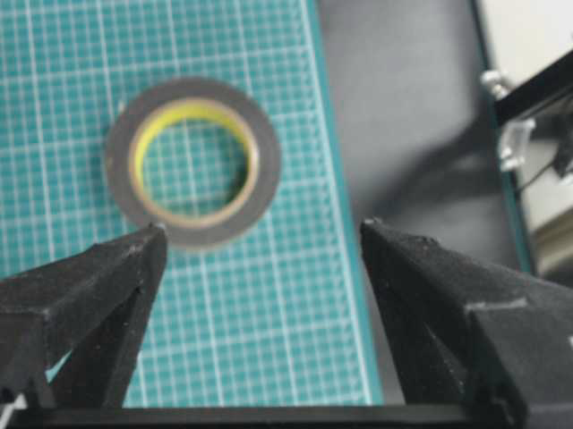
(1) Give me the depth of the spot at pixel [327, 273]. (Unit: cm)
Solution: 39.8 cm
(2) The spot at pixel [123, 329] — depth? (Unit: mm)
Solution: 135 mm
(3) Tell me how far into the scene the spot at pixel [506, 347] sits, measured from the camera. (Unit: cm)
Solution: 8.9 cm
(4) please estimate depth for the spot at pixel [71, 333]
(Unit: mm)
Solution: 100 mm
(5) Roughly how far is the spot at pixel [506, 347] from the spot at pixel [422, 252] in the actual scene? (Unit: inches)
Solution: 1.6 in
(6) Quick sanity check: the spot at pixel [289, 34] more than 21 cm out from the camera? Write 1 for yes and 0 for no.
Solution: 1
